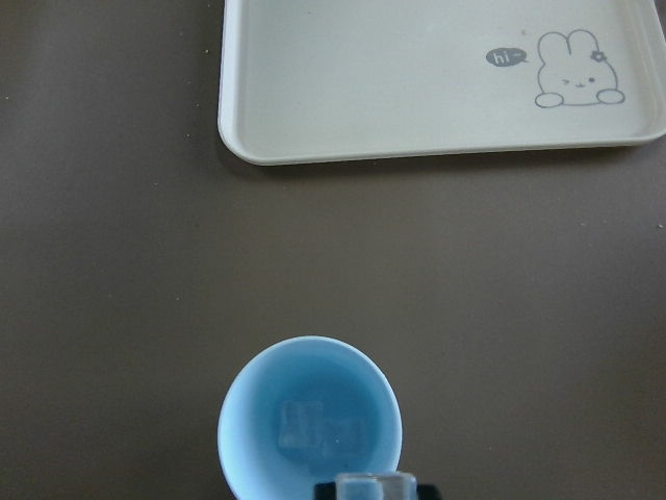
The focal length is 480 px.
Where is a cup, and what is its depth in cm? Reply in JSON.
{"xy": [310, 411], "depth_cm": 27.1}
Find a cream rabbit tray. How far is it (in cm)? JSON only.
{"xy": [343, 78], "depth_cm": 34.7}
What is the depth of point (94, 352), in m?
0.30
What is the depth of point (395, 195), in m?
0.32
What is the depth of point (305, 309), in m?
0.30
